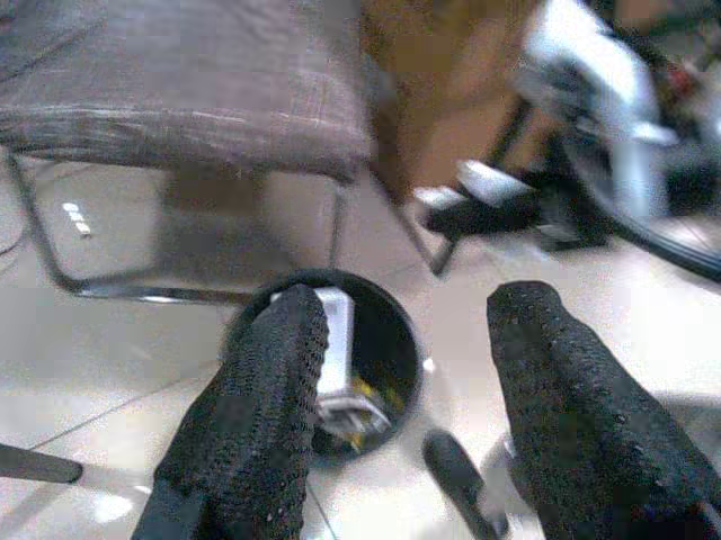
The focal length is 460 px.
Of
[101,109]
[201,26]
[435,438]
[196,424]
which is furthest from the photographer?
[435,438]

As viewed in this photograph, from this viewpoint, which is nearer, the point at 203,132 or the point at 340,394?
the point at 203,132

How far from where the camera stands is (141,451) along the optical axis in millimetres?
693

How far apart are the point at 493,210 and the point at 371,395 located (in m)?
0.529

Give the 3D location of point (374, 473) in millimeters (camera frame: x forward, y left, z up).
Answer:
(730, -14, -321)

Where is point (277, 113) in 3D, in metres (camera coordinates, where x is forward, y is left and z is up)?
(0.510, 0.098, 0.176)

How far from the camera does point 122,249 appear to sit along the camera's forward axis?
2.754 feet

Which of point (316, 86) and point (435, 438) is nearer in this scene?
point (316, 86)

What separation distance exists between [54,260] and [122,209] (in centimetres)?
19.2

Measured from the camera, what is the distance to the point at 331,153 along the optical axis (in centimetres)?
51.7

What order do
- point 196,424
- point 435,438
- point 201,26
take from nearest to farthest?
point 196,424
point 201,26
point 435,438

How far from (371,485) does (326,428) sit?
0.564ft

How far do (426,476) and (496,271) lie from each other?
441mm

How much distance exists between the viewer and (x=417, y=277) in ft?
3.037

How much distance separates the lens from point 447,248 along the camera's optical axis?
85.5 centimetres

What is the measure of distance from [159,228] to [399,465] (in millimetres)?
610

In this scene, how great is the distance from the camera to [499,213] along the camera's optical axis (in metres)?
0.221

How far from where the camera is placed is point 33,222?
615 mm

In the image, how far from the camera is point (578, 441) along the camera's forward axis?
6.4 cm

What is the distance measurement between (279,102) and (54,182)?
614 mm

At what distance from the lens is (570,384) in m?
0.067

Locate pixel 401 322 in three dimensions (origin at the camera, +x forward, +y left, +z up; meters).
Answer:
(0.607, -0.047, -0.068)
